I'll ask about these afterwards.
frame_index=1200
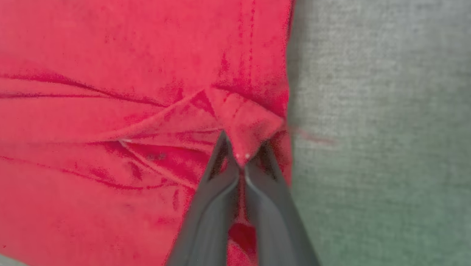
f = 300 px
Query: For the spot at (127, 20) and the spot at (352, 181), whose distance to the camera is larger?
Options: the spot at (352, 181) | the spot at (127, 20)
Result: the spot at (127, 20)
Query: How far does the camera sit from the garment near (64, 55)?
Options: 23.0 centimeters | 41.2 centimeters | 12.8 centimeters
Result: 12.8 centimeters
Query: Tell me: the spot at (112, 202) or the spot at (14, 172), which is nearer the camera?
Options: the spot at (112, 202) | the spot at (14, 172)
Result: the spot at (112, 202)
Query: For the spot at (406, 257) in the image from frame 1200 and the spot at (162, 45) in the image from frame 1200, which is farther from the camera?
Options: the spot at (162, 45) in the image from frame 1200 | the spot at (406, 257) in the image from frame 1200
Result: the spot at (162, 45) in the image from frame 1200
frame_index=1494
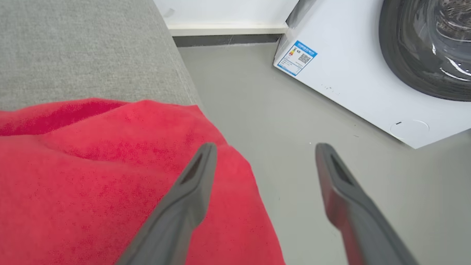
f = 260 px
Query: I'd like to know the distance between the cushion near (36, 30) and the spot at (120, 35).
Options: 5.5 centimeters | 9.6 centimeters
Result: 5.5 centimeters
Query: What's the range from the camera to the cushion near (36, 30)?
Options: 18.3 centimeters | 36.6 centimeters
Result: 18.3 centimeters
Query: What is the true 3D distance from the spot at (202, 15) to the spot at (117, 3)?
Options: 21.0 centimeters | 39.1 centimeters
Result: 39.1 centimeters
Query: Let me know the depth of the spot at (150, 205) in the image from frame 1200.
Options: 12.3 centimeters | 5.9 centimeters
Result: 12.3 centimeters
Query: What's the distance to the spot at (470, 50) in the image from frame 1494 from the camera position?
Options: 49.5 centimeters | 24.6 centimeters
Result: 49.5 centimeters
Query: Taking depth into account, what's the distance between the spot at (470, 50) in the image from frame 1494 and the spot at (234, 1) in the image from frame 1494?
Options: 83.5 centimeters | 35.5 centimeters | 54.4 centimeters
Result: 54.4 centimeters
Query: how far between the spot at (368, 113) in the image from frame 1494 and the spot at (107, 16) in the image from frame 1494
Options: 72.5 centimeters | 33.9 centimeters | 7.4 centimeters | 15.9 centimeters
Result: 72.5 centimeters
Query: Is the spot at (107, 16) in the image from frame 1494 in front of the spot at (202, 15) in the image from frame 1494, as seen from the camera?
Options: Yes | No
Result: Yes
